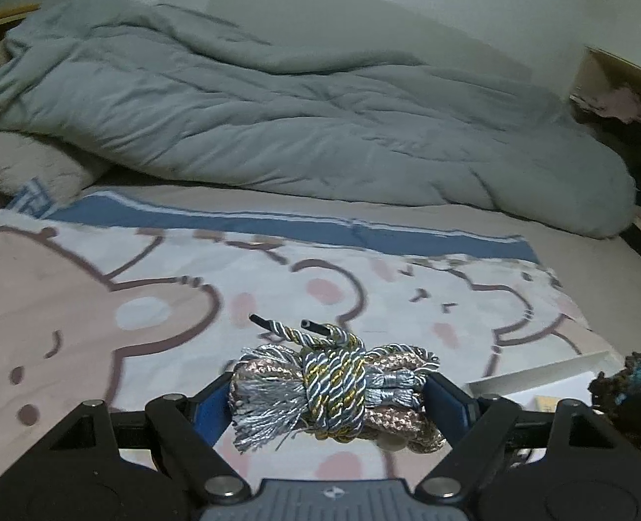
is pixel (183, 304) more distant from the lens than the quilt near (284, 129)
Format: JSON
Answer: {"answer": false}
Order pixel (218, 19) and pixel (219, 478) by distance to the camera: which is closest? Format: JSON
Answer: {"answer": "pixel (219, 478)"}
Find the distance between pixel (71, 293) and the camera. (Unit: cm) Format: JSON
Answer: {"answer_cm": 36.2}
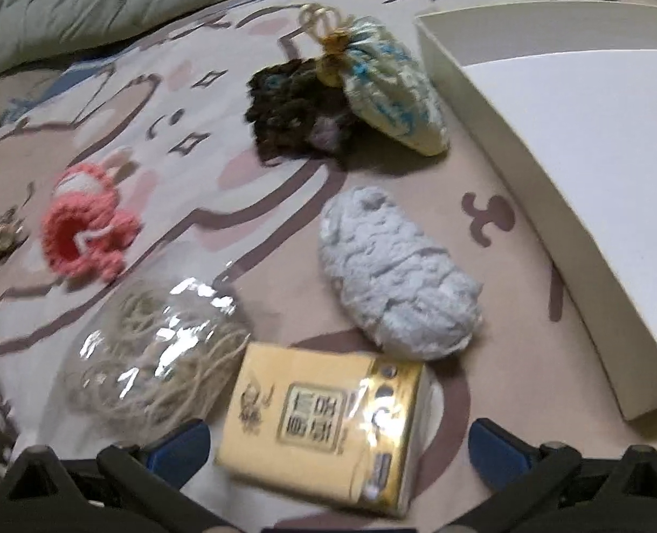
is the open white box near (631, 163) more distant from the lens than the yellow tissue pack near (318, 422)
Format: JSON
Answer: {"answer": true}
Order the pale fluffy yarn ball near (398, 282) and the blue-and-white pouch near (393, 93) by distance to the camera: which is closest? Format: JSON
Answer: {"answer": "pale fluffy yarn ball"}
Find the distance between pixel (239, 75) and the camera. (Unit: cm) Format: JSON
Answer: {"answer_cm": 33.7}
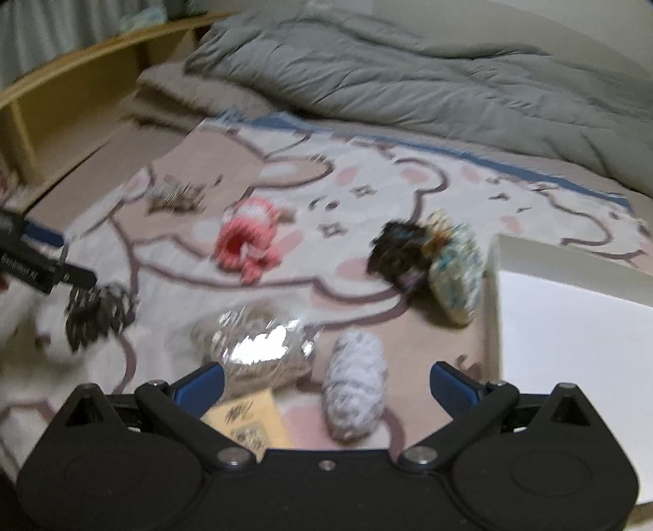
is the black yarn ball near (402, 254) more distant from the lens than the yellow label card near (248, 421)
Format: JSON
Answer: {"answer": true}
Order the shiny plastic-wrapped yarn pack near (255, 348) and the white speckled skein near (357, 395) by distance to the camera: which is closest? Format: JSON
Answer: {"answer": "white speckled skein"}
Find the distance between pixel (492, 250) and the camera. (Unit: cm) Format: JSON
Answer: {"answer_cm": 30.2}
